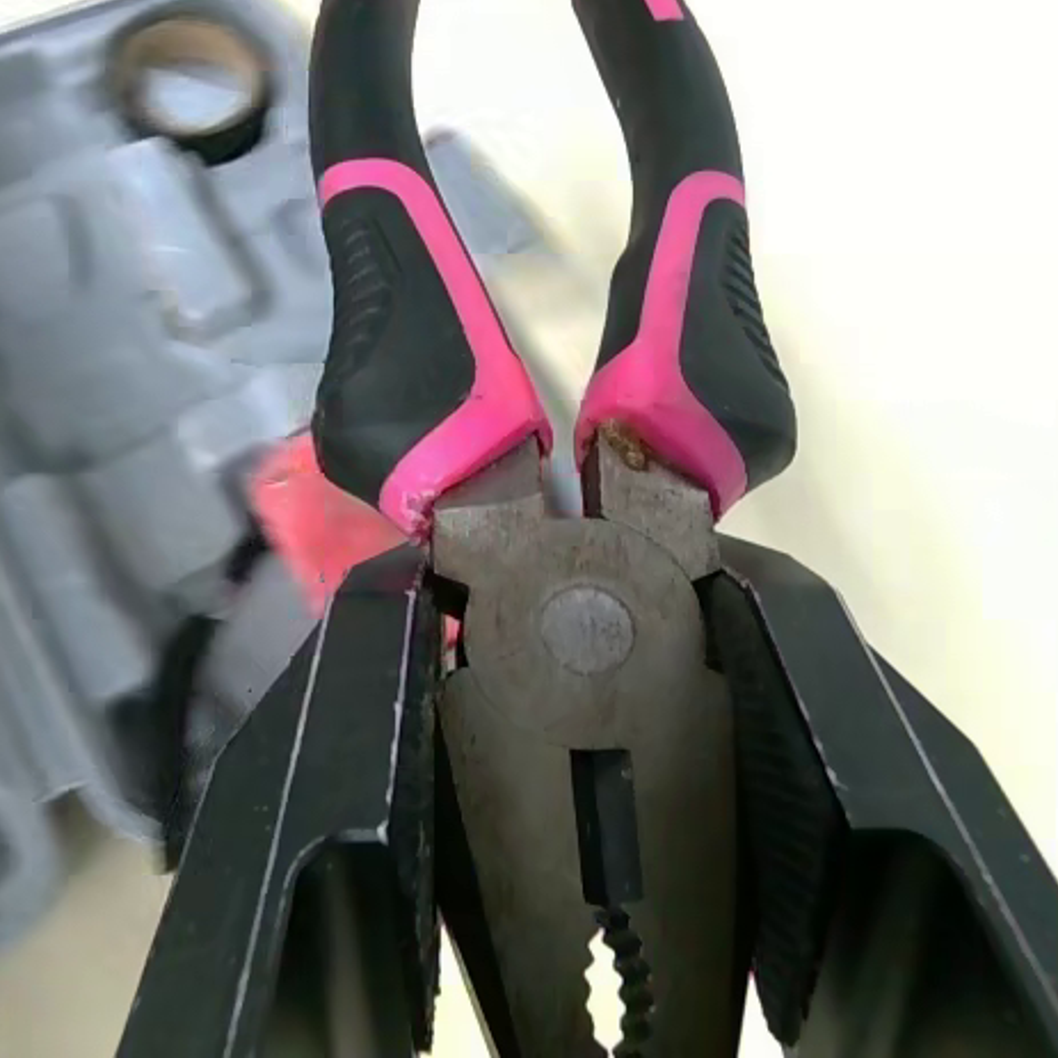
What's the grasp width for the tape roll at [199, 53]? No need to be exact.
4 cm.

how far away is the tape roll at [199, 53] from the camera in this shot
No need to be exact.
24 cm.

